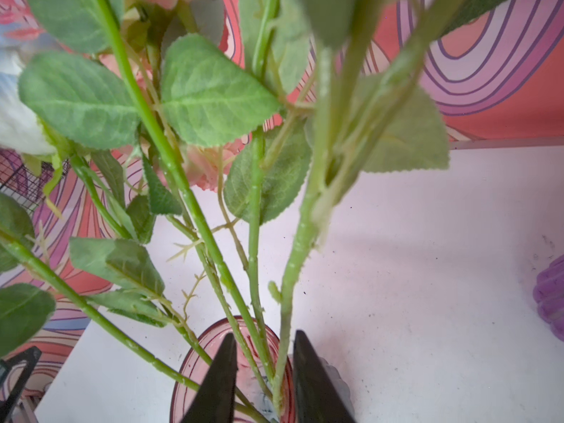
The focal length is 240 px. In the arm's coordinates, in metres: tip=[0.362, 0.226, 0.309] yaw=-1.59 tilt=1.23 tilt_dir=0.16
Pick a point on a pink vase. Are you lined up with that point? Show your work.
Pink vase: pixel (194, 366)
Where the gripper would land, going straight down: (362, 403)
Offset right in the picture ≈ -0.097 m
Offset up in the picture ≈ 0.013 m
Picture right, in the arm's axes = (cos(yaw), sin(yaw)) = (cos(-1.59), sin(-1.59)) = (-0.019, -1.000)
Picture up, in the arm's axes = (-sin(yaw), cos(yaw)) = (1.000, -0.019)
Move = offset right × picture right + offset up × picture up = -0.097 × (-0.019, -1.000) + 0.013 × (1.000, -0.019) = (0.015, 0.097) m
Goal = tip + move = (0.362, 0.226) + (0.015, 0.097) = (0.377, 0.323) m
Length of the move = √(0.015² + 0.097²) = 0.098 m
Lined up (within 0.02 m)? 0.098 ≥ 0.02, so no
